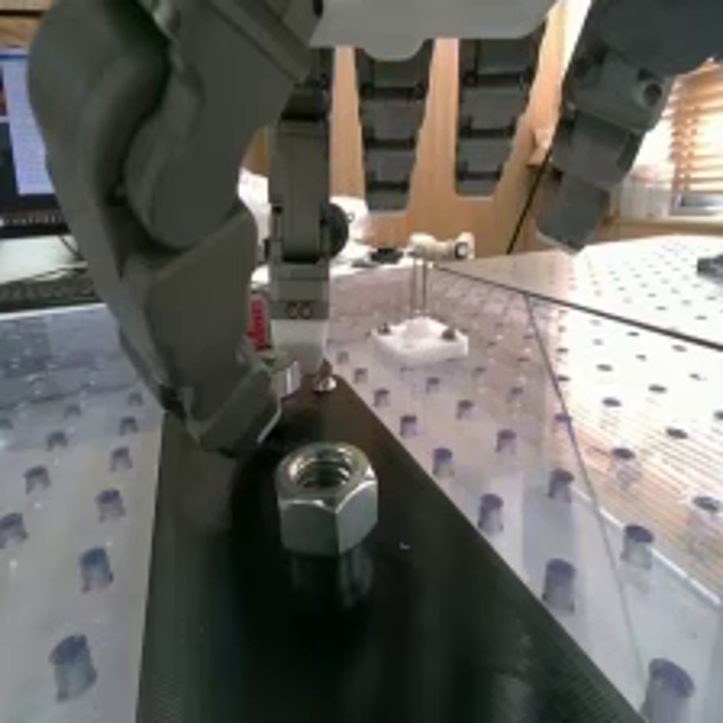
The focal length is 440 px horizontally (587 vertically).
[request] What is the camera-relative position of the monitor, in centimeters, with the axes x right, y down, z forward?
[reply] -67.3, -23.2, 87.1
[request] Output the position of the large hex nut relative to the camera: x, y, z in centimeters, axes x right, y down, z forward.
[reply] -0.7, 1.8, 7.8
